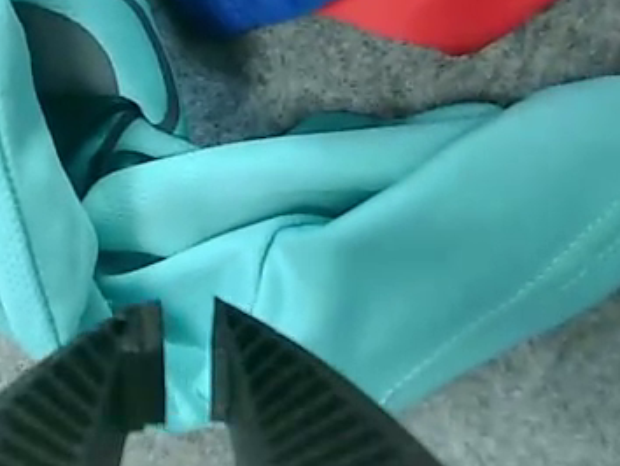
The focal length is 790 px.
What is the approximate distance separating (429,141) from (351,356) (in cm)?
5.0

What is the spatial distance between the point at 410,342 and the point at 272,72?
0.246 ft

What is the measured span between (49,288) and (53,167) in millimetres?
23

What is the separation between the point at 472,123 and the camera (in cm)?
17.5

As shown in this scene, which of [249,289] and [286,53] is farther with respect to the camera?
[286,53]

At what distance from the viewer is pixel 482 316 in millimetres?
183

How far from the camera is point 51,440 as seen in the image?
94mm

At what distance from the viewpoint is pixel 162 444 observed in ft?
0.707

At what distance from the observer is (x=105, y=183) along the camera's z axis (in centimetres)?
16.5

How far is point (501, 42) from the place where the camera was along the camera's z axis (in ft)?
0.652

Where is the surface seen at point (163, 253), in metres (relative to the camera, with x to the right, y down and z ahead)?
(-0.032, 0.005, 0.171)

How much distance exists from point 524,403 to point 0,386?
139 millimetres

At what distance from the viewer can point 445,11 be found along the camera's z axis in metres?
0.169

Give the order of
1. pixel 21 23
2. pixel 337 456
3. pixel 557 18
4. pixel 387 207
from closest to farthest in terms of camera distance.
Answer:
pixel 337 456 < pixel 21 23 < pixel 387 207 < pixel 557 18

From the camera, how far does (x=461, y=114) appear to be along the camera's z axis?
7.17 inches

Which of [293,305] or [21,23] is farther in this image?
[293,305]

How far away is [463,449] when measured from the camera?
0.684 feet

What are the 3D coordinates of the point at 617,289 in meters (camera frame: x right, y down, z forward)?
(0.074, 0.013, 0.205)

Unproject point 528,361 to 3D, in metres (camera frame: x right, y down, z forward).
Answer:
(0.053, 0.031, 0.206)

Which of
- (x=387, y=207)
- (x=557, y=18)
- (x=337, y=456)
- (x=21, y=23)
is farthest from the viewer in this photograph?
(x=557, y=18)

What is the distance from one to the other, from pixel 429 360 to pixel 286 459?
0.311 ft

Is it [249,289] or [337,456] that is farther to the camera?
[249,289]
